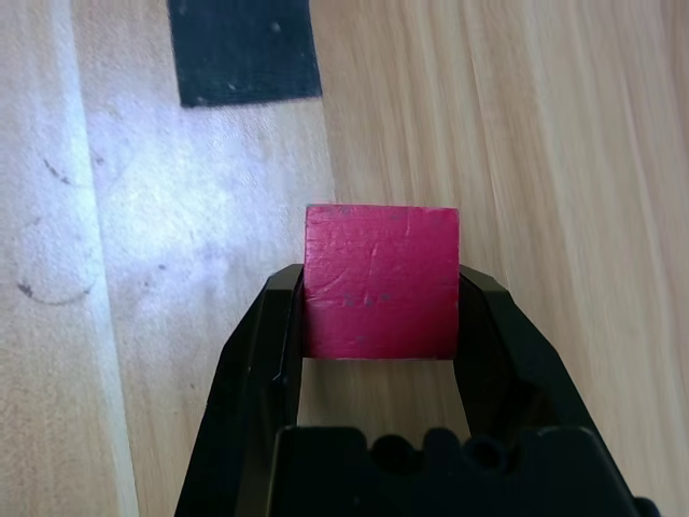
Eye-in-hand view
Give me the range from the camera to the red block. Give it in metres. If something is missing from the image, reply 'missing'.
Maybe 0.114m.
Estimate how far from the lens the spot at pixel (552, 97) is. Give it in metres.
It's about 0.167m away.
Compute the depth of the spot at pixel (340, 71) in camera coordinates. Give it in metres.
Roughly 0.160m.
